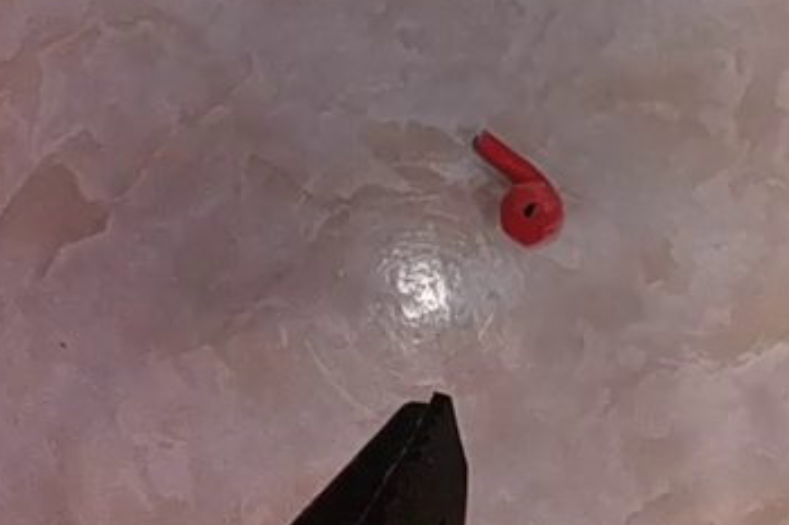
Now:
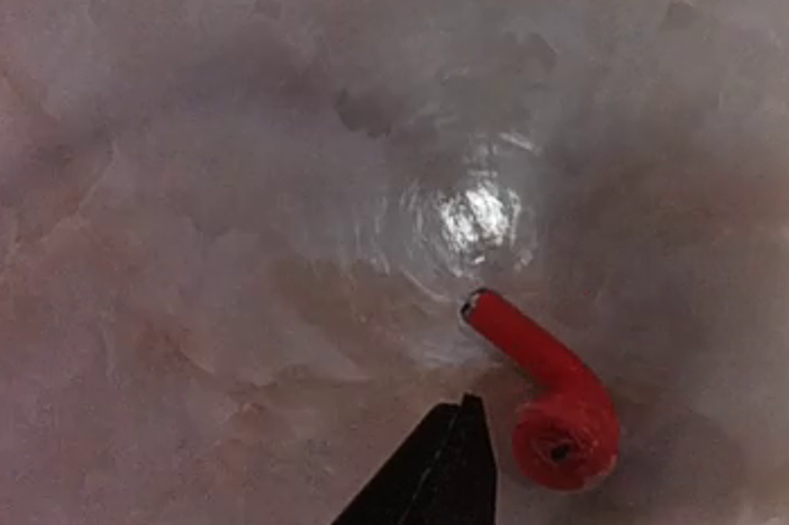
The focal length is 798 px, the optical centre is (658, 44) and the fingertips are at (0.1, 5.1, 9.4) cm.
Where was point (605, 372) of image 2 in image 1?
[554, 182]
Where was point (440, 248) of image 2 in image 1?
[459, 114]
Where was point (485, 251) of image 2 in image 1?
[485, 114]
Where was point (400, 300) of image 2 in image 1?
[435, 143]
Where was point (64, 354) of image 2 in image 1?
[208, 193]
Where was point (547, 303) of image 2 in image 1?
[520, 143]
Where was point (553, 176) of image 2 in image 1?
[523, 75]
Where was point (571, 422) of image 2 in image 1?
[537, 192]
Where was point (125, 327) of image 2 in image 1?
[256, 171]
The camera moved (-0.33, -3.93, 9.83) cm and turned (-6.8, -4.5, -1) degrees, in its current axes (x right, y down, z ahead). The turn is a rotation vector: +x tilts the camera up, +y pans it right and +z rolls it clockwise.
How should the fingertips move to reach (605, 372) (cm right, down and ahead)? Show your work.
Match in image 1: (554, 182)
Lens distortion: large, but it has little effect on this depth
Corrected for the turn = (554, 182) rotated by (6.8, 4.5, 1) degrees = (617, 84)
Disparity in y = 84 - 372 = -288 px
Pixels from centre = 84 - 44 = 40 px
Depth = (focal length × move down - pixels from centre × move ahead) / disparity = (798 × (-3.93) - 40 × 9.83) / (-288) = (-3136.14 - 393.2) / (-288) = -3529.34 / (-288) = 12.3 cm
Right of the camera ≈ -0.9 cm
Down from the camera ≈ 5.4 cm
Offset = (right, down, depth) - fingertips = (-0.9, 5.4, 12.3) - (0.1, 5.1, 9.4) = (-1.0, 0.3, 2.9) cm
Would the fingertips close on that exact spot? no
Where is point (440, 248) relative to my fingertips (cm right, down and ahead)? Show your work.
Match in image 1: (459, 114)
Lens distortion: small
Corrected for the turn = (459, 114) rotated by (6.8, 4.5, 1) degrees = (525, 16)
Disparity in y = 16 - 248 = -232 px
Pixels from centre = 16 - 44 = -28 px
Depth = (focal length × move down - pixels from centre × move ahead) / disparity = (798 × (-3.93) - (-28) × 9.83) / (-232) = (-3136.14 - (-275.24)) / (-232) = -2860.9 / (-232) = 12.3 cm
Right of the camera ≈ -3.5 cm
Down from the camera ≈ 3.3 cm
Offset = (right, down, depth) - fingertips = (-3.5, 3.3, 12.3) - (0.1, 5.1, 9.4) = (-3.6, -1.8, 2.9) cm
Would the fingertips close on that exact spot? no
